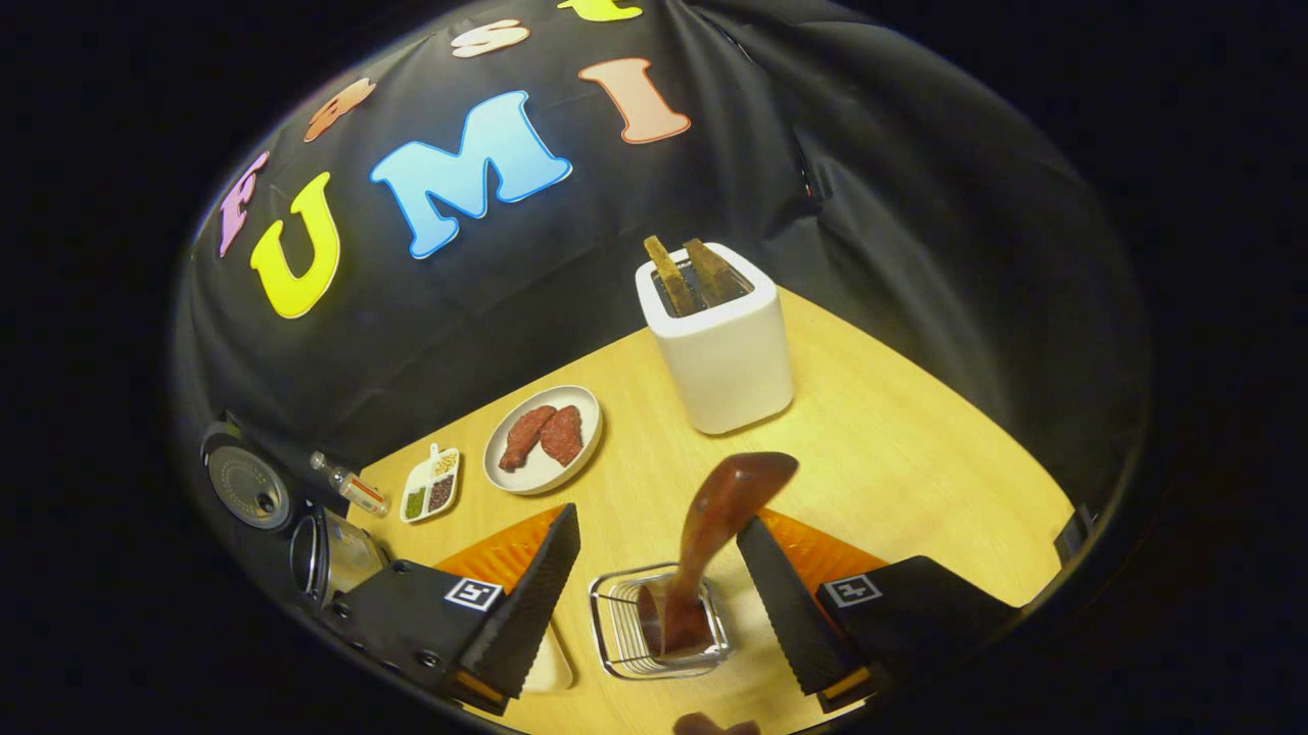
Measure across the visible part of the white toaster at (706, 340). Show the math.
Real size ≈ 11.3 cm
Endpoints: (662, 355), (782, 315)
Size in pixels = √((782 − 662)² + (355 − 315)²) = 126 px
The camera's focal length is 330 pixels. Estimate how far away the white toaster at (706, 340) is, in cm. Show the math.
Distance = focal length × real size ÷ size in pixels = 330 × 11.3 ÷ 126 = 29.6 cm
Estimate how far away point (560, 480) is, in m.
0.371
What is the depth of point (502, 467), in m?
0.422
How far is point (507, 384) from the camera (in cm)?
66.5
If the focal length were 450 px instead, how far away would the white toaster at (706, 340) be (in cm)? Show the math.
Distance = focal length × real size ÷ size in pixels = 450 × 11.3 ÷ 126 = 40.4 cm
